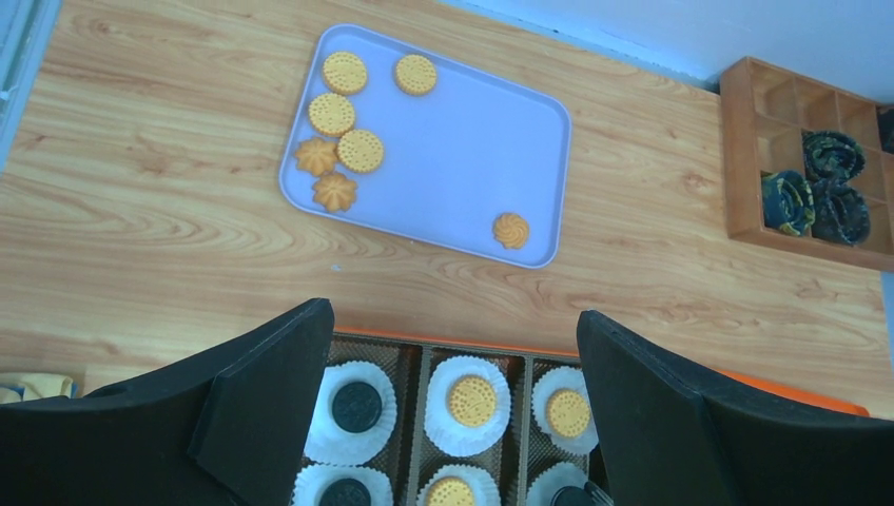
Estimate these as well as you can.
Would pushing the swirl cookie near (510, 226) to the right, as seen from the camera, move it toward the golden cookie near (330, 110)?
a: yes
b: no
b

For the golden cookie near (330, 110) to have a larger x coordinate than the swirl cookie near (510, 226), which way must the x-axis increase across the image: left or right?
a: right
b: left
b

